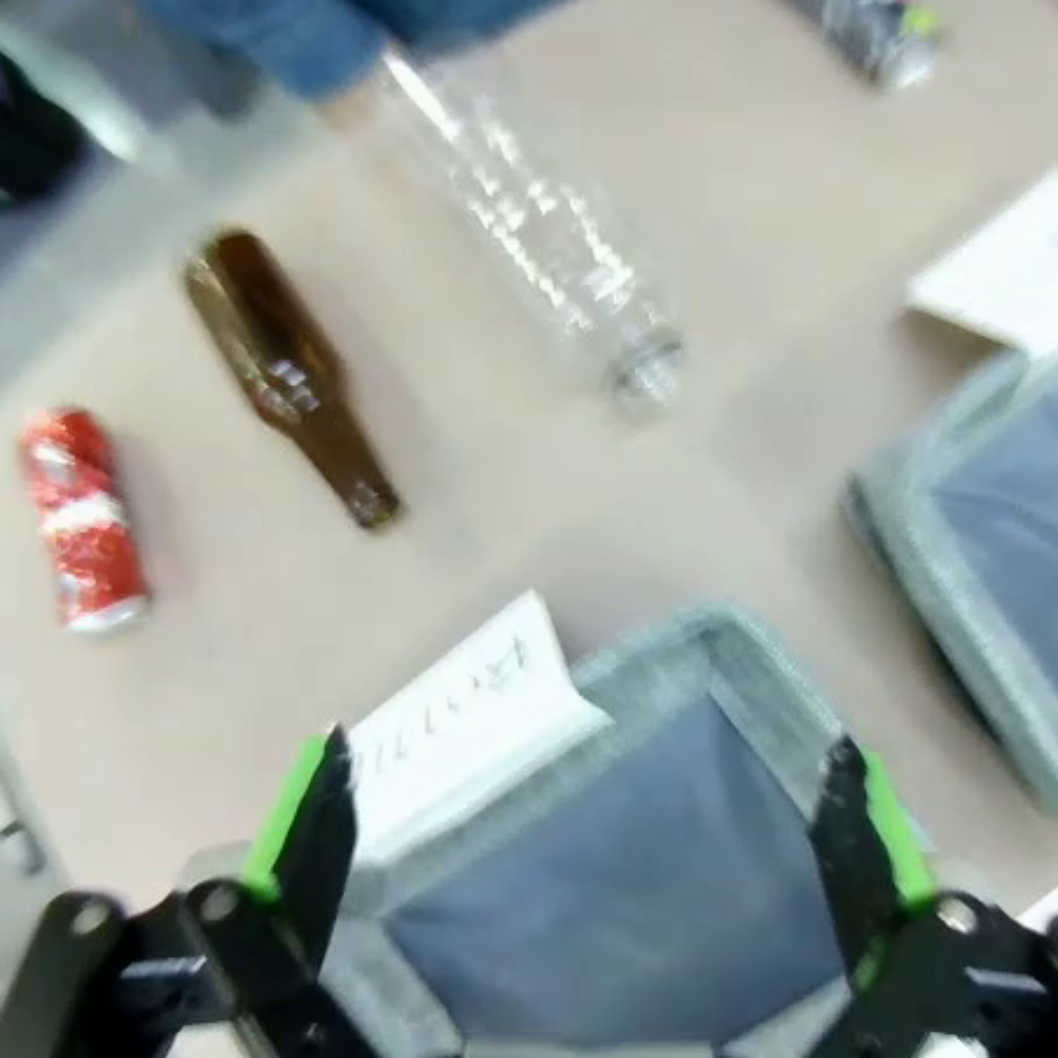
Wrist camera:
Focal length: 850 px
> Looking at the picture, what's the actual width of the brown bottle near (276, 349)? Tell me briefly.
Approximately 50 millimeters.
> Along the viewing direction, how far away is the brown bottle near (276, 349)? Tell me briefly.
Around 413 millimeters.
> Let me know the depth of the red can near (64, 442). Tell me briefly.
Looks like 436 millimeters.
